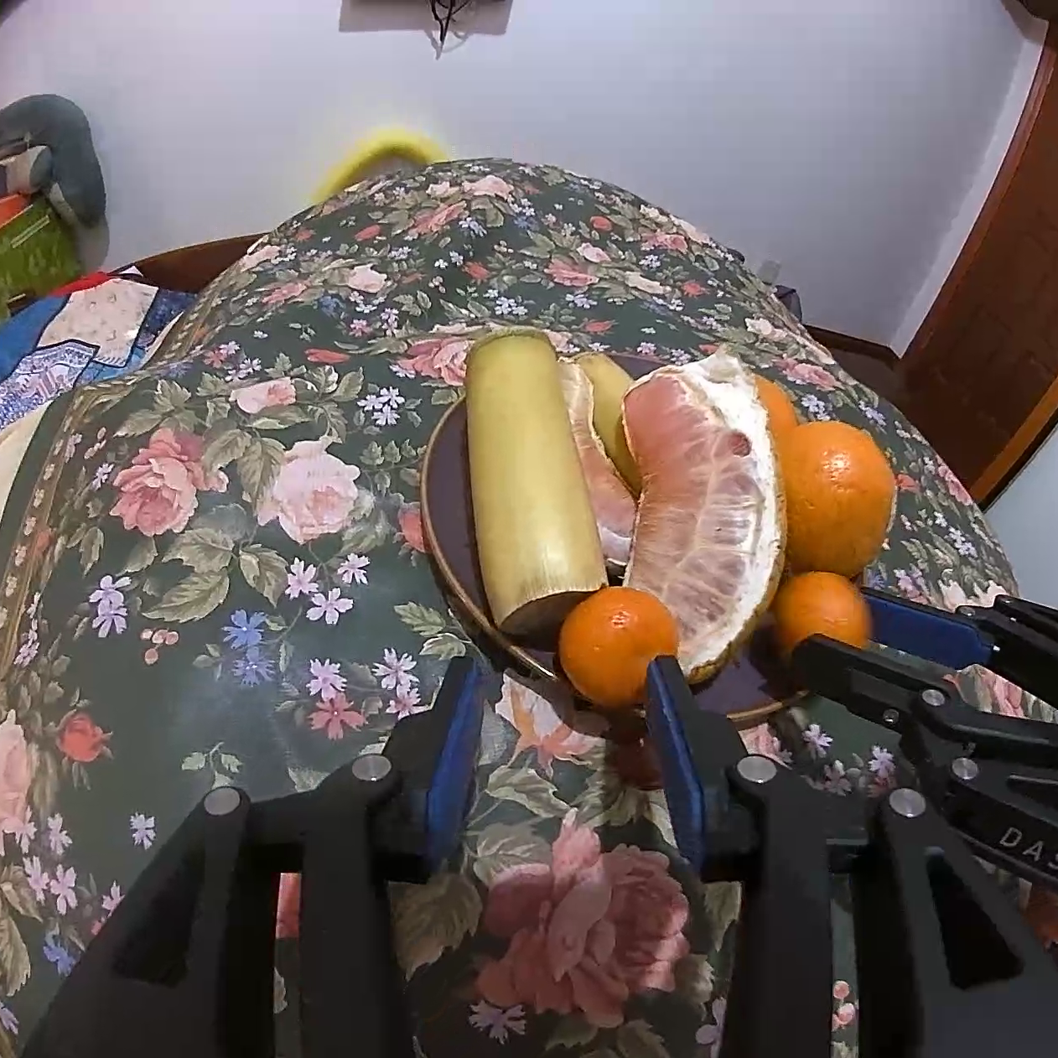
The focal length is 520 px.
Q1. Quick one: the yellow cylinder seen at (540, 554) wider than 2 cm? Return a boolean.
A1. True

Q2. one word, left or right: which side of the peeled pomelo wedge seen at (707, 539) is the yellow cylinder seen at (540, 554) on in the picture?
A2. Left.

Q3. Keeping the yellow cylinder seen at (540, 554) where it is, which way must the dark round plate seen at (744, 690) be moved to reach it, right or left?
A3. Left.

